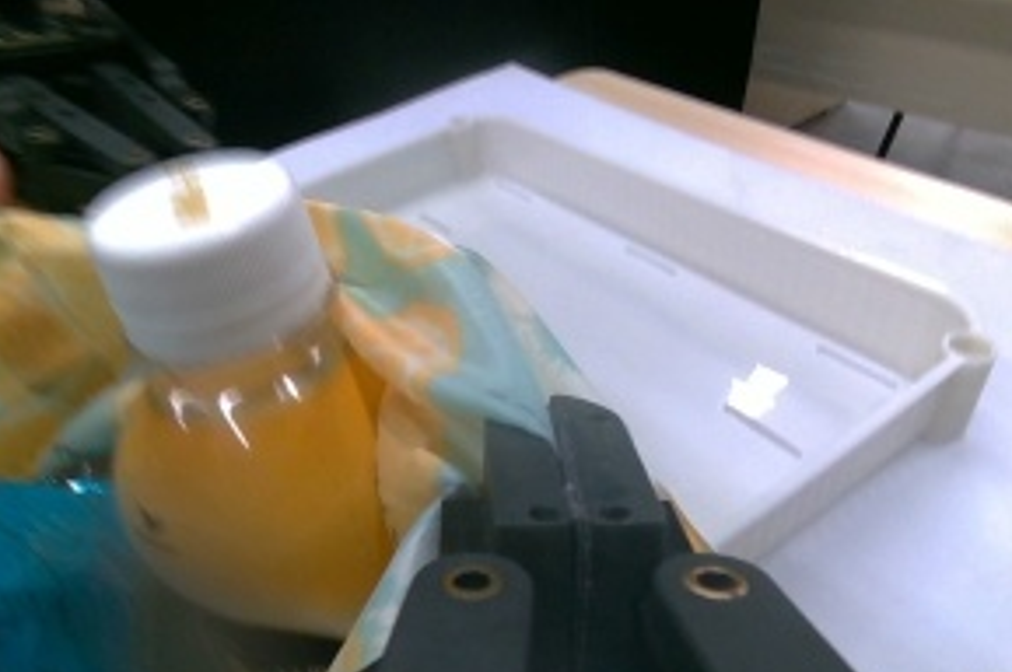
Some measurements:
> Were the tray @ x=782, y=358 exchanged with an item placed at the very middle of the picture, in which direction, right or left, would the tray @ x=782, y=358 be carried? Answer in JSON.
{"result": "left"}
> Mirror this picture across its vertical midline: is the tray @ x=782, y=358 now right or left of centre? Answer in JSON.
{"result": "left"}
